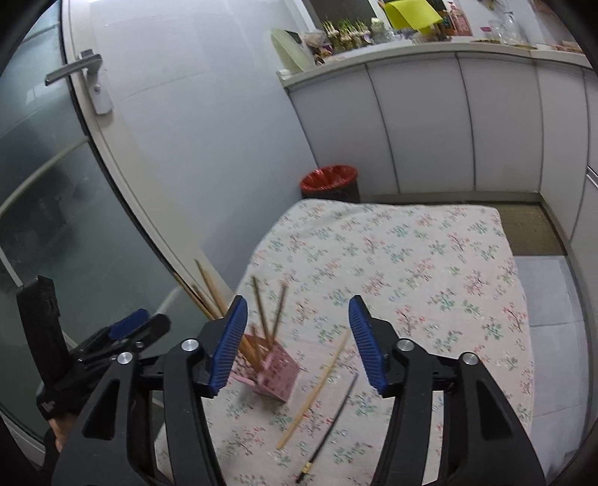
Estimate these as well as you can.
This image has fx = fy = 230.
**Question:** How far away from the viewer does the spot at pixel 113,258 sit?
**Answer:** 0.319 meters

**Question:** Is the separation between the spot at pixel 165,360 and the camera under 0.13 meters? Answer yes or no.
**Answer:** yes

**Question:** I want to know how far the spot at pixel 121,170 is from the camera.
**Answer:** 0.308 meters

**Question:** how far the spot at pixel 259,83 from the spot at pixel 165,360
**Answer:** 1.006 meters

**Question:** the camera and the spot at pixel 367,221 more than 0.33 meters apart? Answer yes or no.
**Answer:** yes

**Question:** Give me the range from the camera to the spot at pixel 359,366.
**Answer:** 0.312 meters

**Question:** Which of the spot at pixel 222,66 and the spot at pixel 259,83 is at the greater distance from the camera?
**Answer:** the spot at pixel 259,83

